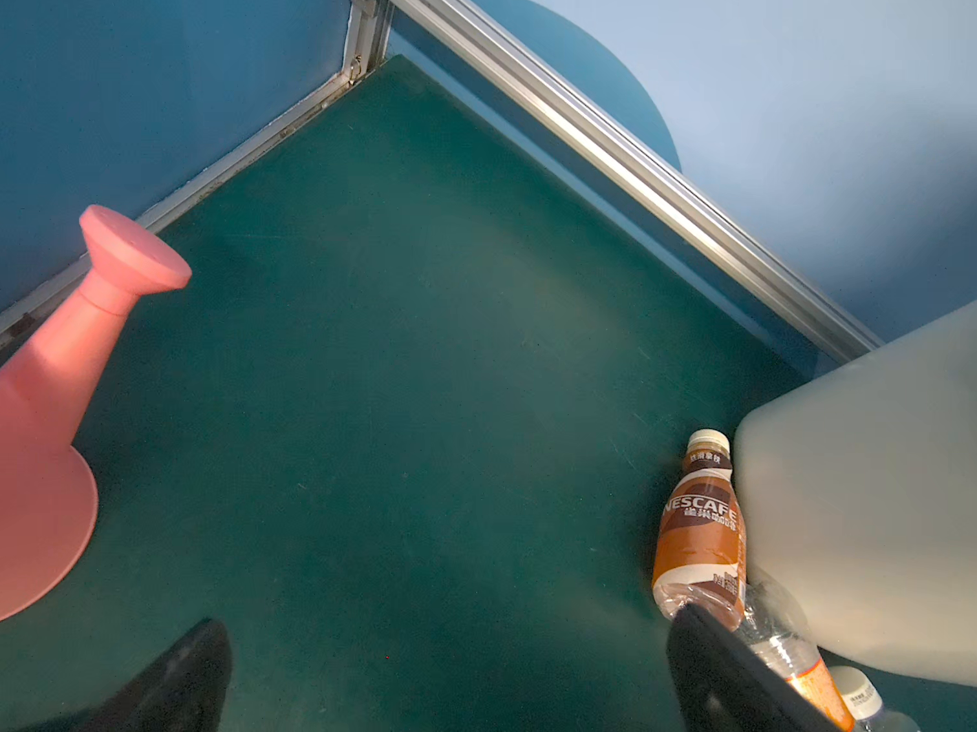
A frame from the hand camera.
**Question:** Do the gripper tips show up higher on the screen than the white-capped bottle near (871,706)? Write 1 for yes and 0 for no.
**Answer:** 1.

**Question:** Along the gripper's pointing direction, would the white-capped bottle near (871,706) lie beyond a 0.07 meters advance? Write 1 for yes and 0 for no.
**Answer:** 1

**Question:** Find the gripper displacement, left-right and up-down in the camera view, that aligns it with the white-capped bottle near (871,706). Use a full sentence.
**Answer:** In its own frame, the gripper should go toward the white-capped bottle near (871,706) by 0.324 meters to the right and 0.265 meters down.

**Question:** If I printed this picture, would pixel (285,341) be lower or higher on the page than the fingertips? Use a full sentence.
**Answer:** Pixel (285,341) is higher in the picture.

